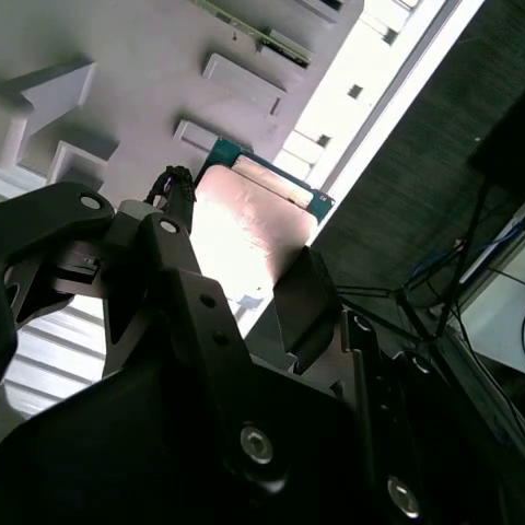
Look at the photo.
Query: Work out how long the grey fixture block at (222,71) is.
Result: ~5.5 cm
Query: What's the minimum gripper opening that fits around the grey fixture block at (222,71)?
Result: ~1.6 cm
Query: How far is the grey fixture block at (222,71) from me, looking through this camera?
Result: ~28.2 cm
